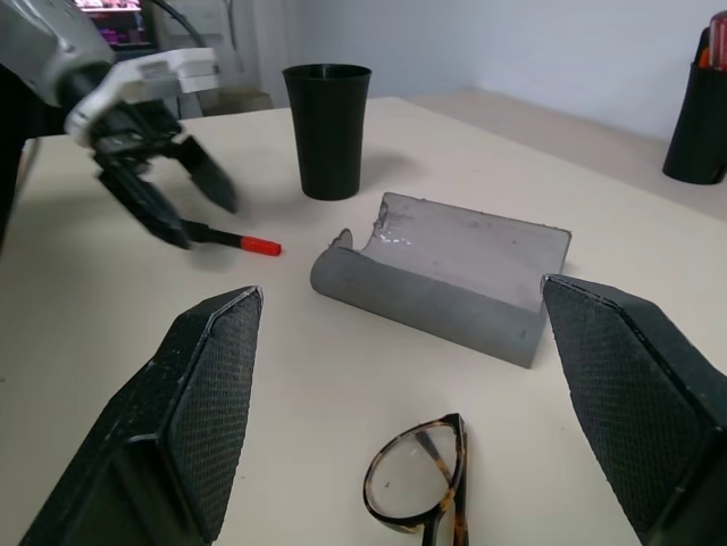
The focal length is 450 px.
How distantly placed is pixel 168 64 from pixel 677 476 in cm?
33.6

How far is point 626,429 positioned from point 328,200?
1.280 ft

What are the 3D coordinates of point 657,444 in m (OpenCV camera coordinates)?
(0.043, 0.025, 0.064)

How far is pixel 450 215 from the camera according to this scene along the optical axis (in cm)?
34.4

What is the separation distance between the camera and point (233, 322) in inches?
3.22

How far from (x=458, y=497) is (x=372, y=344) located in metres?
0.104

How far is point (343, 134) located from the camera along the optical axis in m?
0.409

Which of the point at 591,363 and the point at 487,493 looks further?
the point at 487,493

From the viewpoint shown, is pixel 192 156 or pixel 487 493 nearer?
pixel 487 493

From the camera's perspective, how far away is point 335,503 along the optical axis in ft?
0.618

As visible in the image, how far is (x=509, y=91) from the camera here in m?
0.801

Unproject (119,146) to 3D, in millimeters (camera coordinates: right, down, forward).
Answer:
(-163, -85, 303)

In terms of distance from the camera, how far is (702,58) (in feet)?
1.494

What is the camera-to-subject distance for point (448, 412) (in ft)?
0.746

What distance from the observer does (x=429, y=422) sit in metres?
0.210

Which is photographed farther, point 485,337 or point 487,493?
point 485,337

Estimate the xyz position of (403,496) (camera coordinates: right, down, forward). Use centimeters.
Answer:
(1.9, 9.6, 19.0)

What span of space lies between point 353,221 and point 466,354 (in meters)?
0.185

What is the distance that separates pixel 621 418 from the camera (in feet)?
0.234

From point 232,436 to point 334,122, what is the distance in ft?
1.169

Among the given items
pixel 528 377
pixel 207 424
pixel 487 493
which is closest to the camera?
pixel 207 424

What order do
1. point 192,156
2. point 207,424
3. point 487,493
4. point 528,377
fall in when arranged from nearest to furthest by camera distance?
point 207,424
point 487,493
point 528,377
point 192,156

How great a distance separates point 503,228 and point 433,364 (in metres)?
0.129
